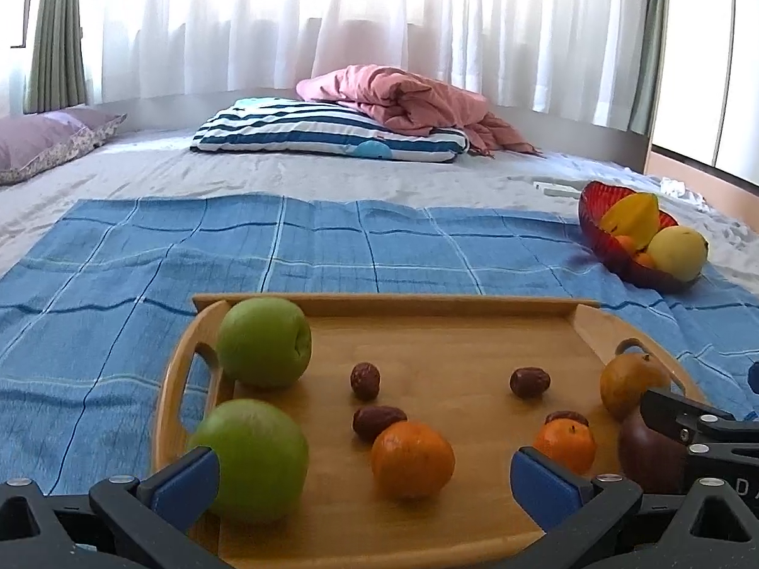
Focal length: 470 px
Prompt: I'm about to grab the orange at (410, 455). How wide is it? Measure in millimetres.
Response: Around 42 mm

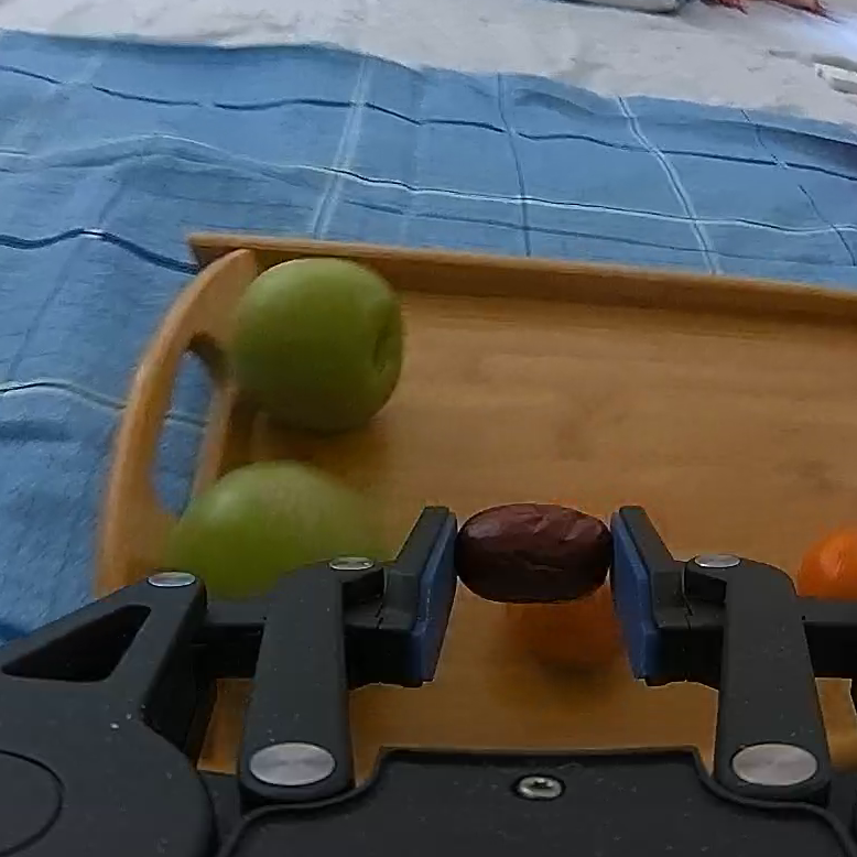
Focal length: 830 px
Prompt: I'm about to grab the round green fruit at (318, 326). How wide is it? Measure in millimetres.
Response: Around 58 mm

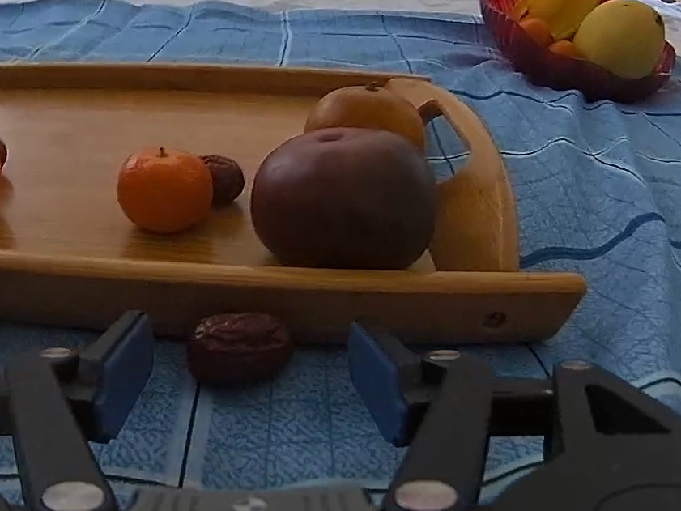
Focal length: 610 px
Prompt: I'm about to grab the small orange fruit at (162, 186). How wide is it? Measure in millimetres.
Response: Around 37 mm

